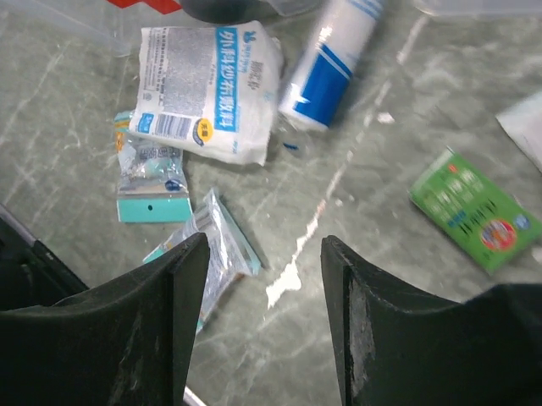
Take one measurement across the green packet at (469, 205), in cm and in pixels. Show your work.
Physical span ~ 5.9 cm
Opposite edges: (428, 167), (518, 251)
Span in pixels = sqrt((518 - 428)**2 + (251 - 167)**2) = 123 px
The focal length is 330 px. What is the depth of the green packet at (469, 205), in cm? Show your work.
Distance from the camera = focal length * physical span / span in pixels = 330 * 5.9 / 123 = 15.8 cm
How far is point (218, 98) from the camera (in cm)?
23.0
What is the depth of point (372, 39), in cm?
20.7
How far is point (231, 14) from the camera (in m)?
0.235
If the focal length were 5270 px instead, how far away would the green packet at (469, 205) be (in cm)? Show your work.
Distance from the camera = focal length * physical span / span in pixels = 5270 * 5.9 / 123 = 252.8 cm
